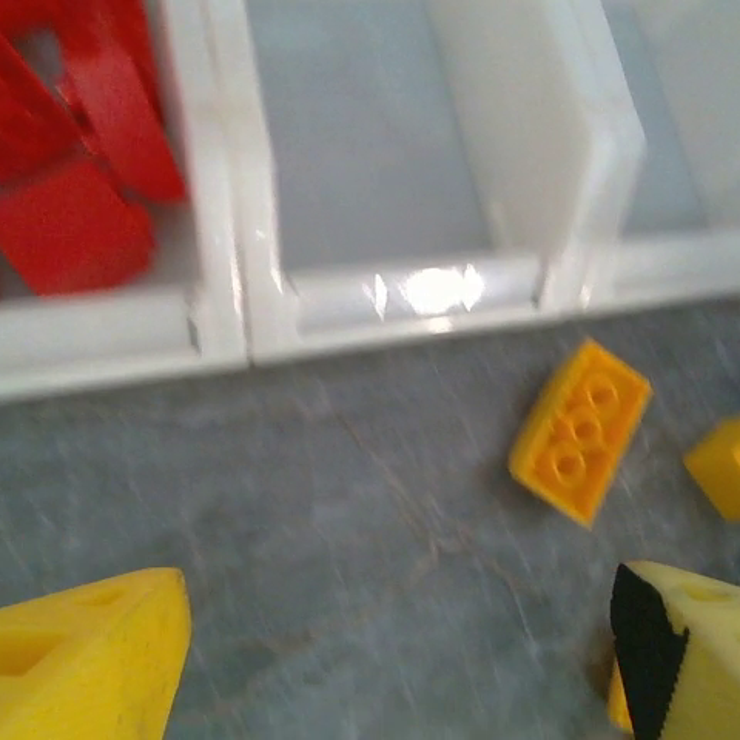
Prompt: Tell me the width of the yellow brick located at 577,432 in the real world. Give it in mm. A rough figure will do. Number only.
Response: 37

